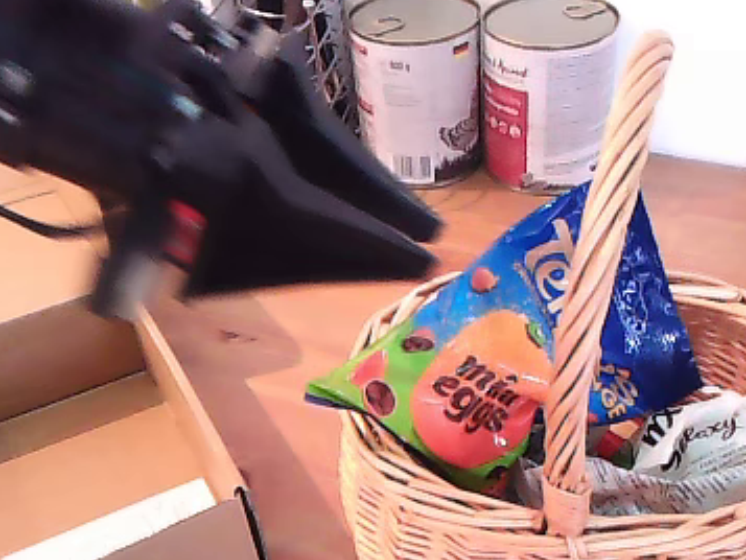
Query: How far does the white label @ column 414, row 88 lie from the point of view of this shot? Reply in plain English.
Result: Its depth is about 700 mm.
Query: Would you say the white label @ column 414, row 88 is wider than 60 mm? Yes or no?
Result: Yes.
